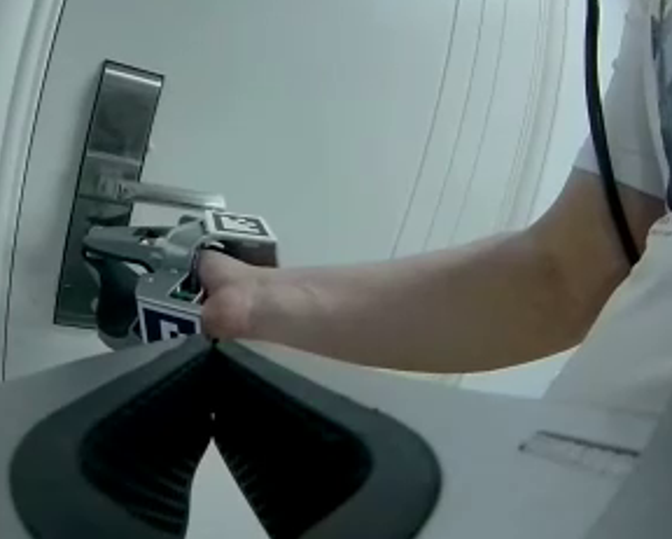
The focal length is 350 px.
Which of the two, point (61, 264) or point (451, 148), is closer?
point (61, 264)

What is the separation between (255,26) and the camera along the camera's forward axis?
13.50 inches

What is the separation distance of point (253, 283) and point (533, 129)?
0.81 meters

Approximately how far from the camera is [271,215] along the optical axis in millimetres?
467

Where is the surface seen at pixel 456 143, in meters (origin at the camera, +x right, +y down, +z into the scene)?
(0.227, -0.216, 0.636)

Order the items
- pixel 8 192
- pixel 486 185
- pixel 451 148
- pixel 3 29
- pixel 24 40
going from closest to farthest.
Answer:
pixel 3 29 < pixel 24 40 < pixel 8 192 < pixel 451 148 < pixel 486 185

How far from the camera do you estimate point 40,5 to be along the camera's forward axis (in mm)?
194

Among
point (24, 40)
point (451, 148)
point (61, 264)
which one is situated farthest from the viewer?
point (451, 148)

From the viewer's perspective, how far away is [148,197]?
33.2cm

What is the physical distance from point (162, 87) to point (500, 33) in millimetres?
666

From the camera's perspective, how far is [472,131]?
0.65 meters

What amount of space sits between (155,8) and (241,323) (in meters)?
0.33

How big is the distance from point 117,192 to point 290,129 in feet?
0.76

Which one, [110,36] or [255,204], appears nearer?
[110,36]

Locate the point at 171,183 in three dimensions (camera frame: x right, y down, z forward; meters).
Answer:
(-0.187, -0.096, 0.368)

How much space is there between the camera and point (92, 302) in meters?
0.36

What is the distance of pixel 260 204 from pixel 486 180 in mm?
511

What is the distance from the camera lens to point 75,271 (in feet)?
1.10

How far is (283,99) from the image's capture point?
1.328ft

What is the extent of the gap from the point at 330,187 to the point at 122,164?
0.29 metres

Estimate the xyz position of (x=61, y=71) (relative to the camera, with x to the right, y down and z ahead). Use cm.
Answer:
(-26.8, -19.3, 24.0)

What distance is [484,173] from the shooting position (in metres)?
0.72

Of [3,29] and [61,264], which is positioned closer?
[3,29]
